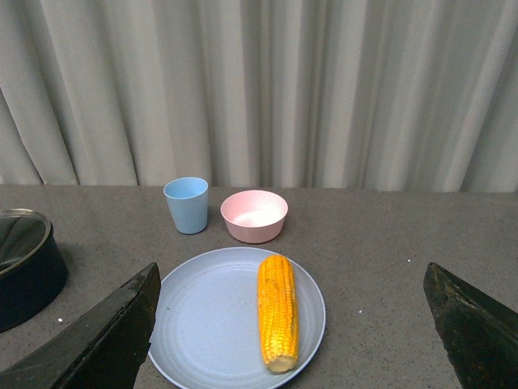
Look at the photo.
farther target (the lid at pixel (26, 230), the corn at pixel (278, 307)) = The lid.
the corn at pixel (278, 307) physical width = 1.8 inches.
